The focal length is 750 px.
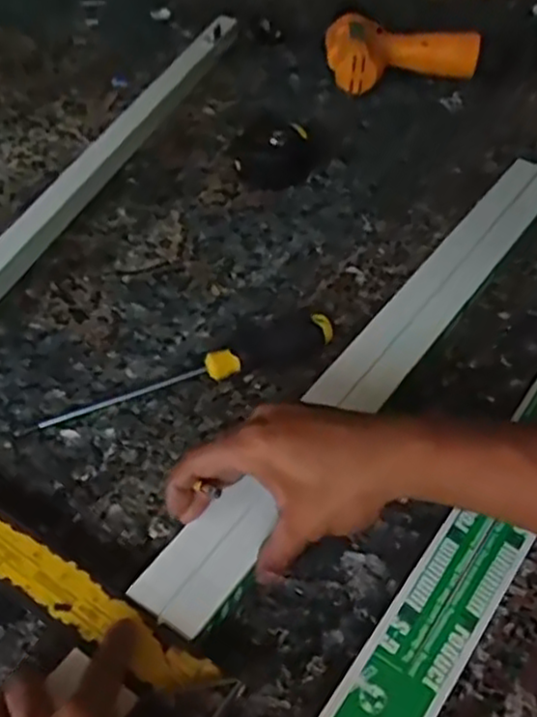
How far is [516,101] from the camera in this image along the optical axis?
86.5 centimetres

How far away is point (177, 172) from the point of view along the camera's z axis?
804 millimetres

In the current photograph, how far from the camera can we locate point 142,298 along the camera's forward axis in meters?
0.650

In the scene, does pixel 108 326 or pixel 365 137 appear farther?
pixel 365 137

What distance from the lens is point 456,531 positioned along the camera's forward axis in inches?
18.46

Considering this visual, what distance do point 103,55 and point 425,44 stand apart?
1.261ft

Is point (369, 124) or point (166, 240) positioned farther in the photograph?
point (369, 124)

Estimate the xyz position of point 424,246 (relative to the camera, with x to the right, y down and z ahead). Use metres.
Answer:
(0.144, -0.102, 0.715)

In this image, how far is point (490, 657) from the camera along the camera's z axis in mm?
441

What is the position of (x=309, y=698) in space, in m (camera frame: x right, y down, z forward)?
(0.024, 0.195, 0.418)

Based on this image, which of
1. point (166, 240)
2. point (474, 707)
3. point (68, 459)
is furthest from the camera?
point (166, 240)

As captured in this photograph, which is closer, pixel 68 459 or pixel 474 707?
pixel 474 707

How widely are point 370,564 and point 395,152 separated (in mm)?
505

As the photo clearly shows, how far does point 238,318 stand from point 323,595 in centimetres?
25.7

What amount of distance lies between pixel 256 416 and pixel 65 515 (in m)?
0.164

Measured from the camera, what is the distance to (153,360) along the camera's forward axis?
597mm

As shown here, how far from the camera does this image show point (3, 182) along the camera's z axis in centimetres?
76.0

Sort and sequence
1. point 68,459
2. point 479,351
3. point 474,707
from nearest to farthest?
point 474,707, point 68,459, point 479,351

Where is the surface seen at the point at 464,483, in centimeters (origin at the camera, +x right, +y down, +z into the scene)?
(10.4, 6.7, 40.0)

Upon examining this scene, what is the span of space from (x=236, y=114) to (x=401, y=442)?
0.578m

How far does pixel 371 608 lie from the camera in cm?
46.3

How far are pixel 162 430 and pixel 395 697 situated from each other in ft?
0.822

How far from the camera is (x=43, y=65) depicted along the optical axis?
3.052ft
